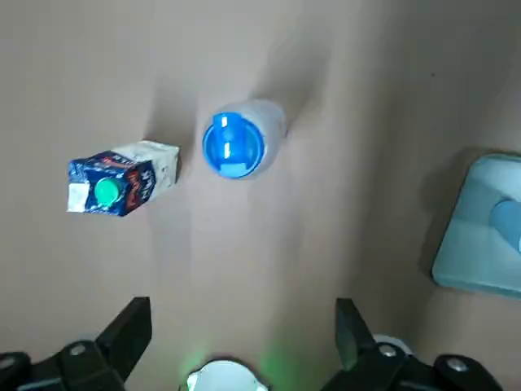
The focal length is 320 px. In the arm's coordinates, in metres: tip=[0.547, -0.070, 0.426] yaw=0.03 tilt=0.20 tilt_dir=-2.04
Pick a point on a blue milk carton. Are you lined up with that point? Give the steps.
Blue milk carton: at (111, 182)
Going straight down, the gripper lands at: (284, 157)
Gap right in the picture: about -0.224 m
Gap up in the picture: about -0.007 m
Picture right, in the arm's axes = (cos(yaw), sin(yaw)) = (cos(0.03), sin(0.03)) = (1.000, 0.030)
Picture up, in the arm's axes = (-sin(yaw), cos(yaw)) = (-0.030, 1.000)
Move = gap right * picture right + gap up * picture up = -0.224 * (1.000, 0.030) + (-0.007) * (-0.030, 1.000) = (-0.224, -0.014) m
New position = tip + move = (0.547, -0.070) + (-0.224, -0.014) = (0.323, -0.084) m
Distance to move = sqrt((-0.224)^2 + (-0.014)^2) = 0.224 m
Lined up (within 0.02 m)? 0.224 >= 0.02, so no
